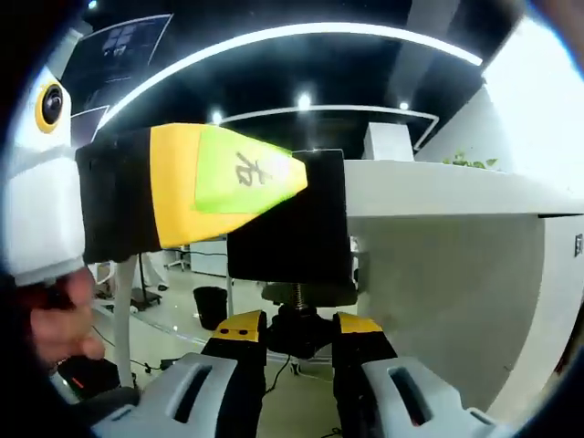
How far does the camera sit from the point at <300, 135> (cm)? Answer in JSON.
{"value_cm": 375.0}
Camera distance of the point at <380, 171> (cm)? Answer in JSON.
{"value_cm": 7.3}
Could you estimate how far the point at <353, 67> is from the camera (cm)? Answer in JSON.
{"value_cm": 203.4}
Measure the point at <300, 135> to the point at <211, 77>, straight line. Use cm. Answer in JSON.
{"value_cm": 218.2}
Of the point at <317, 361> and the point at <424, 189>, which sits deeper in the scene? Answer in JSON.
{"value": "point at <317, 361>"}
